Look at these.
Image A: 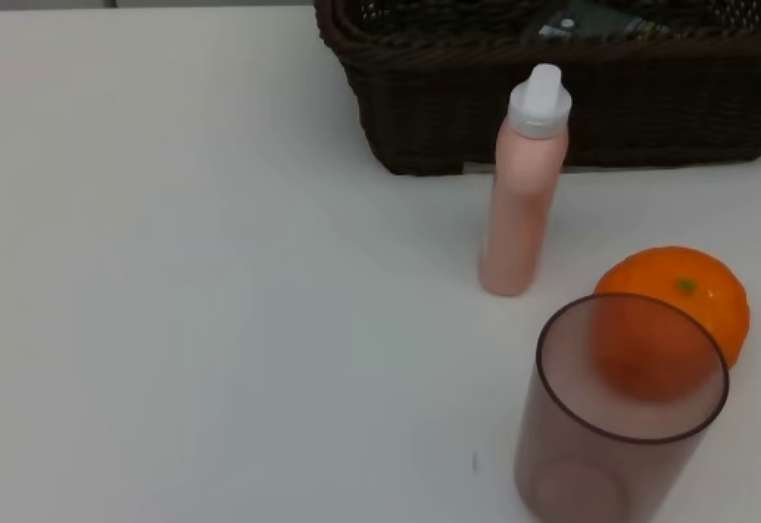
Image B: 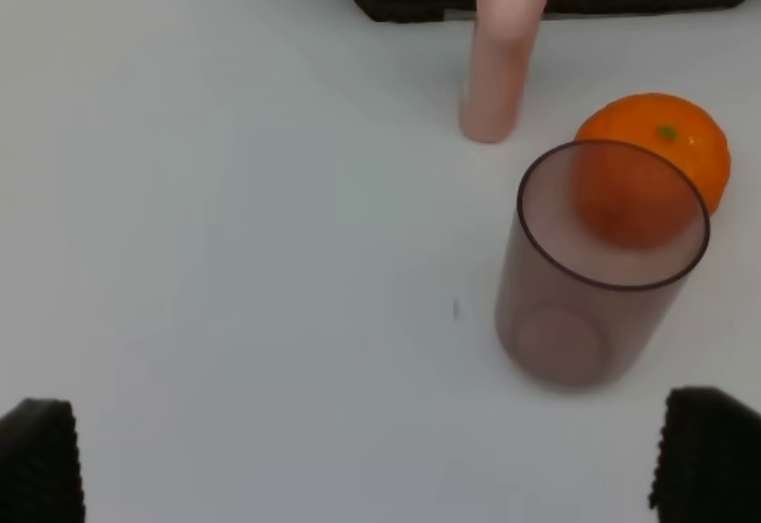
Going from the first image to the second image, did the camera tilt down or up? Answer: Down
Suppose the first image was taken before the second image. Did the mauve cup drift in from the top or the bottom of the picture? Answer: The bottom
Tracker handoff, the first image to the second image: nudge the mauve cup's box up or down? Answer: Up
